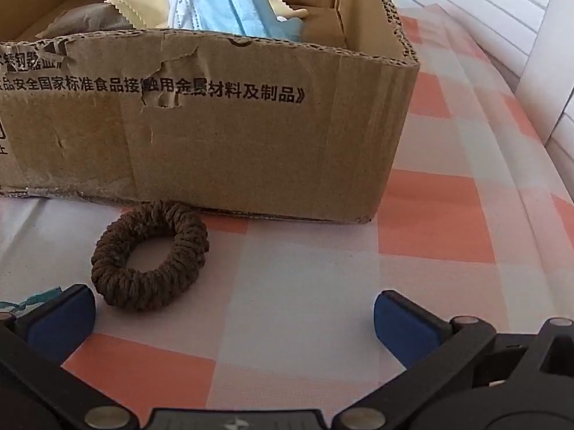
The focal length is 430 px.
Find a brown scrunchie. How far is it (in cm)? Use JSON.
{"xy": [126, 288], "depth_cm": 14.6}
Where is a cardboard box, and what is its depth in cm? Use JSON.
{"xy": [207, 120], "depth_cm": 14.7}
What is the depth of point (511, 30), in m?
0.33
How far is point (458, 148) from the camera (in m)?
0.22
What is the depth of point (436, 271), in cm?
16.5
